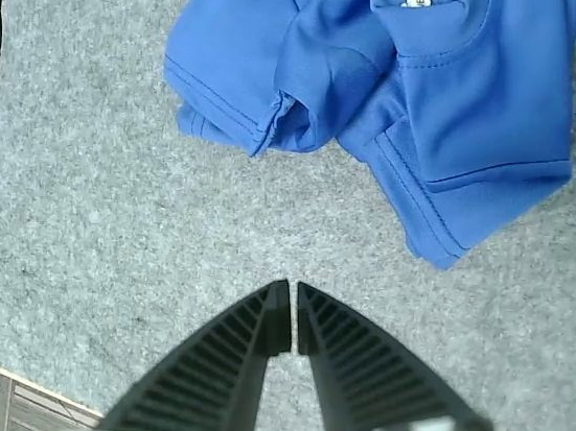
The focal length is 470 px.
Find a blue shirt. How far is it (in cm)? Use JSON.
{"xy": [435, 97], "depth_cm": 20.1}
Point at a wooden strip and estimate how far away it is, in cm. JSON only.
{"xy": [26, 421], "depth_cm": 122.6}
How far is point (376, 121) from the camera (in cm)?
25.0
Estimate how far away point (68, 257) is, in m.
0.344
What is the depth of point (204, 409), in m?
0.083
